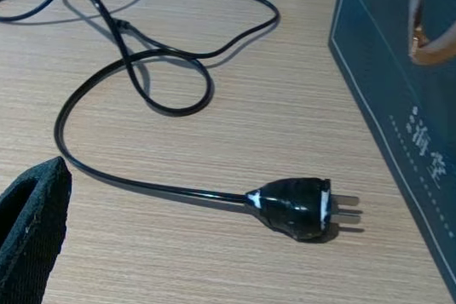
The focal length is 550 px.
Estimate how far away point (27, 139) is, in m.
0.340
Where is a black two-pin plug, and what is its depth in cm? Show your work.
Location: (293, 204)
Edges: (301, 178), (301, 240)
Span in the image = 240 - 178 = 62 px
Physical span ≈ 3.3 cm
Distance from the camera = focal length · physical span / span in the image = 550 · 3.3 / 62 = 29.3 cm
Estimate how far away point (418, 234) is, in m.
0.308
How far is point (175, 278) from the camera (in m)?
0.276
